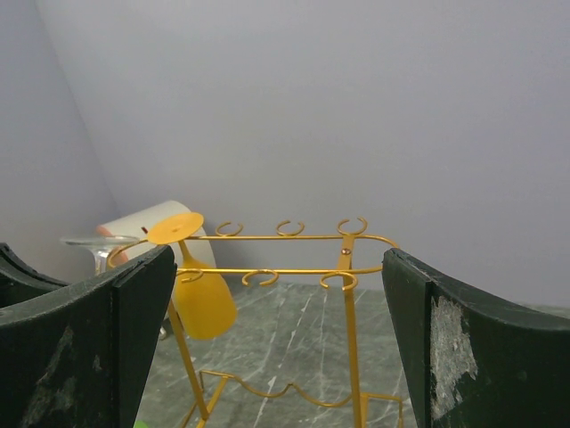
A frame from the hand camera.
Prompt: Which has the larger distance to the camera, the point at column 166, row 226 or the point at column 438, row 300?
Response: point at column 166, row 226

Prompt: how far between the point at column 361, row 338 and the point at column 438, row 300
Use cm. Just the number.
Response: 64.3

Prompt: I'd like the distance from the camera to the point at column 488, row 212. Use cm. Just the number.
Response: 64.8

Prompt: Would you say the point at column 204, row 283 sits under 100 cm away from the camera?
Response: yes

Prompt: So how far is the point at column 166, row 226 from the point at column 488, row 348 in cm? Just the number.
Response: 44.9

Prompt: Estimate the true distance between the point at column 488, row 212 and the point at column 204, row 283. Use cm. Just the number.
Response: 52.4

